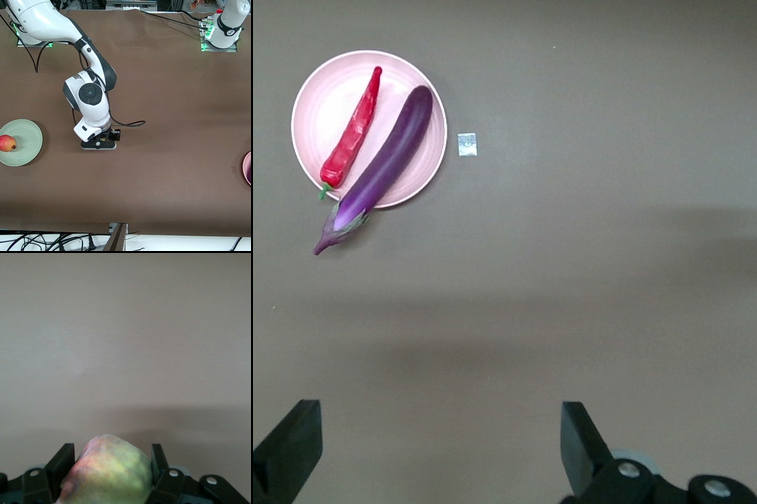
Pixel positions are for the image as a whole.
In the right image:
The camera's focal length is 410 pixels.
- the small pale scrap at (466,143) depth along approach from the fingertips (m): 0.405
